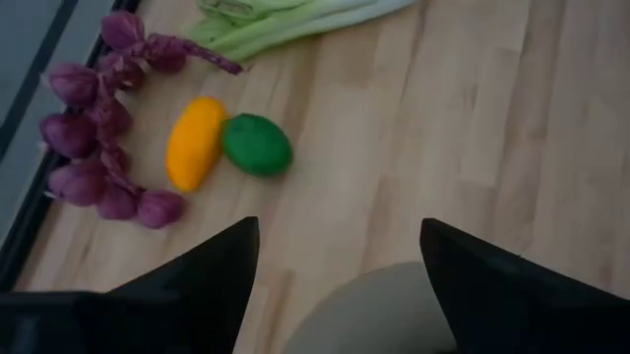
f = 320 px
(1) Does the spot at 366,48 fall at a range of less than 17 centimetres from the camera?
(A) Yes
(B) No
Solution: B
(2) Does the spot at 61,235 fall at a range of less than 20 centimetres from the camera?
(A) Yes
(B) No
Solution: B
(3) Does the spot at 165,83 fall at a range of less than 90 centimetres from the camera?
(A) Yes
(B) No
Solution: A
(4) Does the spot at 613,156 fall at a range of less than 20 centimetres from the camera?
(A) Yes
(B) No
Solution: B
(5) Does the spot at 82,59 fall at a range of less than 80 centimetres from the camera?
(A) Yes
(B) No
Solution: A
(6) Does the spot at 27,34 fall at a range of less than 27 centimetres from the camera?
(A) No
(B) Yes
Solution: A
